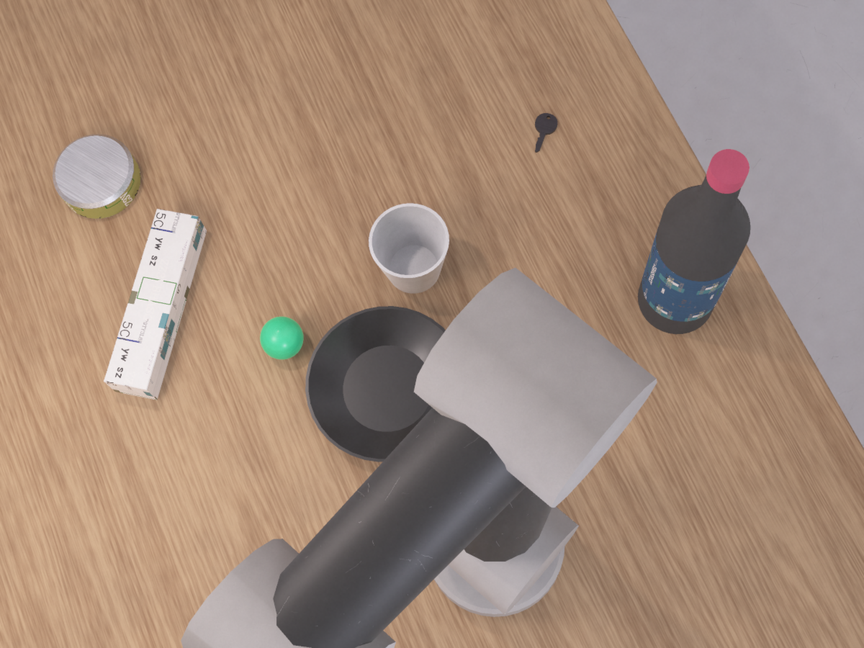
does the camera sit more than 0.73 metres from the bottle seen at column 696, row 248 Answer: Yep.
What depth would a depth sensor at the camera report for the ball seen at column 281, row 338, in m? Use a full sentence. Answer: From the lens, the ball seen at column 281, row 338 is about 1.2 metres away.
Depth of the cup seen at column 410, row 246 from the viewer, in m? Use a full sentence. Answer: As far as I can tell, the cup seen at column 410, row 246 is 1.3 metres from the camera.
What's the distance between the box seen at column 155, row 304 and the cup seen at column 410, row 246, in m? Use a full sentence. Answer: distance from the box seen at column 155, row 304 to the cup seen at column 410, row 246 is roughly 0.3 metres
